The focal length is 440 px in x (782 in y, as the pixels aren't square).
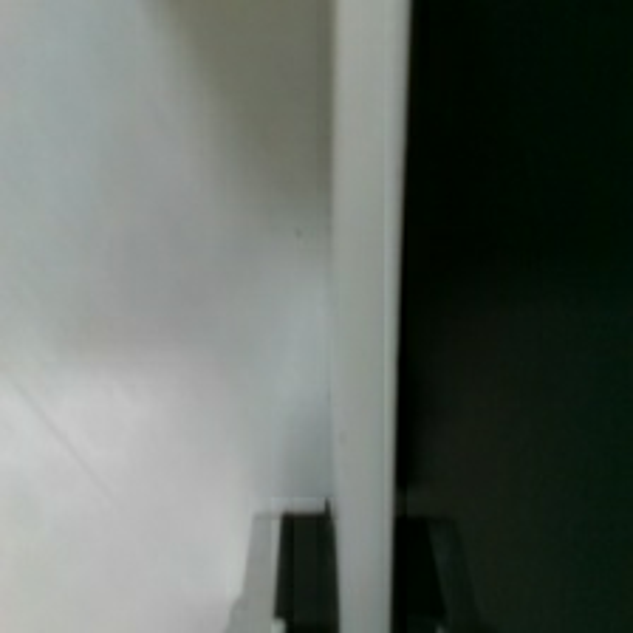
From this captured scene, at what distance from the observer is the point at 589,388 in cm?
7.0

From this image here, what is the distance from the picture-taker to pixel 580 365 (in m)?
0.070

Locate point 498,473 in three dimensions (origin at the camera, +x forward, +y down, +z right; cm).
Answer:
(7.4, 1.5, 2.9)

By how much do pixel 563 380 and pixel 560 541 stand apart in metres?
0.018

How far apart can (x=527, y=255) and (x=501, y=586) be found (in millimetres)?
35

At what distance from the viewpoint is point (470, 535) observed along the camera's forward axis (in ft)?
0.251

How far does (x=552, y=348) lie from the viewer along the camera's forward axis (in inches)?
2.71

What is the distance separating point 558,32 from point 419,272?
0.025m

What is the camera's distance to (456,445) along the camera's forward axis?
0.072 metres

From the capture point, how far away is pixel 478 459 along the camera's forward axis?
2.88 inches

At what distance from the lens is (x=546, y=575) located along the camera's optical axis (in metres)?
0.079

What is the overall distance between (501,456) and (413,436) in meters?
0.015

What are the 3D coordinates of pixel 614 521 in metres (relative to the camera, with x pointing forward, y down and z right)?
(0.089, 0.024, 0.059)

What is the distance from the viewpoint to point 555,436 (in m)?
0.072

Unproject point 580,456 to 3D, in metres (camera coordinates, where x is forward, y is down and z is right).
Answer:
(0.073, 0.013, 0.042)

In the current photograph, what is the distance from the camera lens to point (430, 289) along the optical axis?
2.61 inches

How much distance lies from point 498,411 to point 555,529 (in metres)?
0.018
